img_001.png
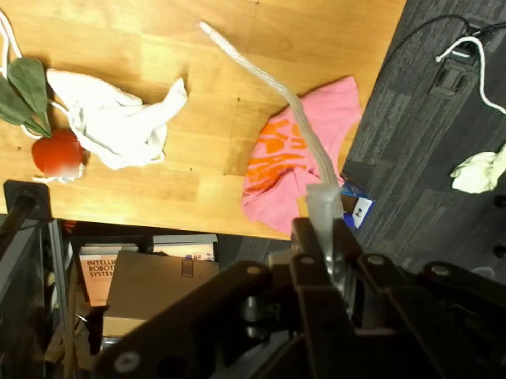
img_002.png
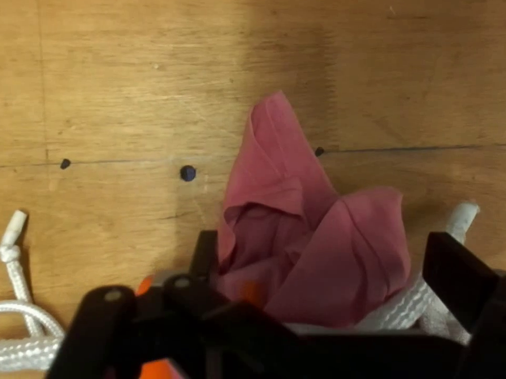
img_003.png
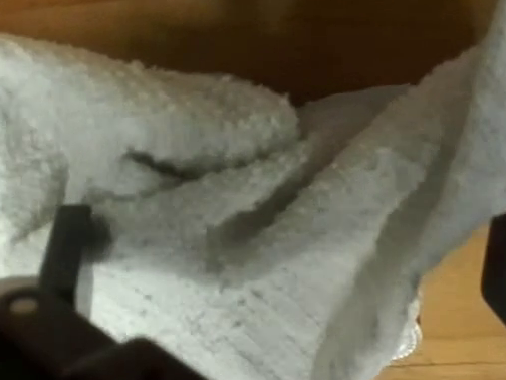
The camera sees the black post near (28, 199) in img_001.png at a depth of seventy-two centimetres.
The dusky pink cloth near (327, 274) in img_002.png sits seventeen centimetres from the camera.
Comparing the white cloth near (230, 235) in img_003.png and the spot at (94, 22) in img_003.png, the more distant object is the spot at (94, 22) in img_003.png.
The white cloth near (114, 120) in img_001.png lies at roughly sixty centimetres from the camera.
